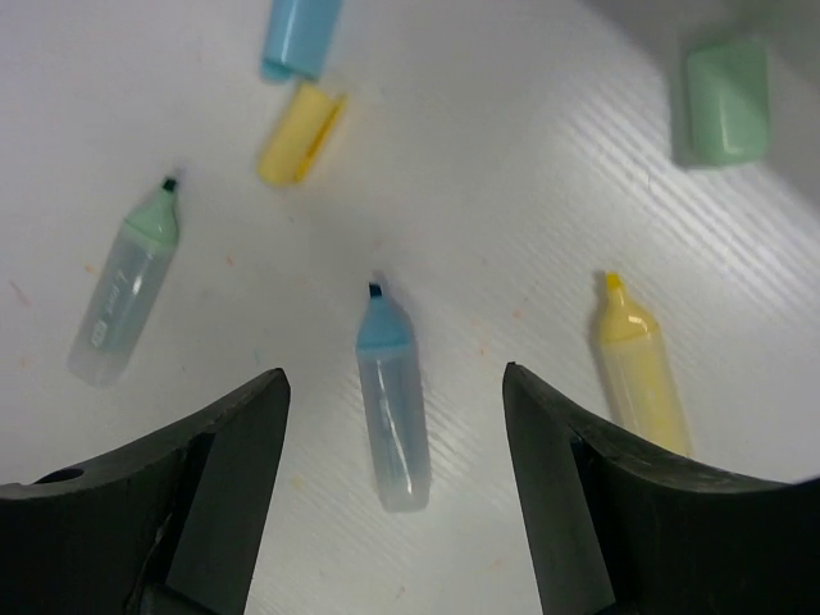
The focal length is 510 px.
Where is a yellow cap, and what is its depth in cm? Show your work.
Position in the image: (305, 127)
Edge pixels: (274, 183), (324, 92)
Apparent size = √((324 - 274)² + (183 - 92)²) = 104 px
Actual size ≈ 3.9 cm
Depth = focal length · actual size / apparent size = 510 · 3.9 / 104 = 19.1 cm
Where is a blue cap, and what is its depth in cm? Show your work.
Position in the image: (300, 31)
Edge pixels: (268, 32), (328, 45)
Apparent size = √((328 - 268)² + (45 - 32)²) = 61 px
Actual size ≈ 2.2 cm
Depth = focal length · actual size / apparent size = 510 · 2.2 / 61 = 18.4 cm
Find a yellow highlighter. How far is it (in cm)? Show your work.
Position in the image: (638, 372)
Edge pixels: (608, 375), (667, 359)
Apparent size = √((667 - 608)² + (375 - 359)²) = 61 px
Actual size ≈ 2.3 cm
Depth = focal length · actual size / apparent size = 510 · 2.3 / 61 = 19.2 cm
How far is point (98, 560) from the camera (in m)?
0.06
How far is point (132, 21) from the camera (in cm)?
20.3
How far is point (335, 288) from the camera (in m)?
0.22
